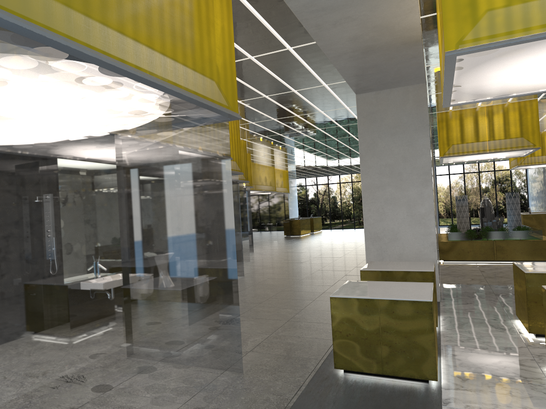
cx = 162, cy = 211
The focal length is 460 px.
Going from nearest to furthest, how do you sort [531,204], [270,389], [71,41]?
[71,41] → [270,389] → [531,204]

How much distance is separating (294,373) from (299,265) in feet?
44.2

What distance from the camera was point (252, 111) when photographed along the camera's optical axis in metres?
15.8

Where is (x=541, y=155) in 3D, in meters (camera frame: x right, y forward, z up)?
(20.48, 24.57, 3.01)

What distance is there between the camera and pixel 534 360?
6750 mm

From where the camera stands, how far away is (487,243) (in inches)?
680

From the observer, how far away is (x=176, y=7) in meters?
5.42

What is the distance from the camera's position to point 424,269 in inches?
341

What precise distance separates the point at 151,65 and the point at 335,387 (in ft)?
15.8

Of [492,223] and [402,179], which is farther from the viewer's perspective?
[492,223]

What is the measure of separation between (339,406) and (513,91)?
5.87 m

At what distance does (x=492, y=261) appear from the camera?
17.5m

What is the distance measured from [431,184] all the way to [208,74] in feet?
25.9

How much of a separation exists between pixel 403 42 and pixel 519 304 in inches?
212

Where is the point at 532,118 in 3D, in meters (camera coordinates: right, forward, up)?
(13.23, 16.25, 3.32)

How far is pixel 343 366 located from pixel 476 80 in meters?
4.53

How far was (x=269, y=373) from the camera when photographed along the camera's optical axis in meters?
6.82

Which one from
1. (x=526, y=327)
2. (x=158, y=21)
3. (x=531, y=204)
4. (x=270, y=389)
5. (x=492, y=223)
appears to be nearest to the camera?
(x=158, y=21)

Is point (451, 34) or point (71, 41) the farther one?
point (451, 34)

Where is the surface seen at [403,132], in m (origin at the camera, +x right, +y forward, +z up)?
(6.06, 11.41, 1.97)

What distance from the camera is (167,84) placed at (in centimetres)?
506

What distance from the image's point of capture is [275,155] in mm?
29000

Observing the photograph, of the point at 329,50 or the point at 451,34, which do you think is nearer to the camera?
the point at 451,34
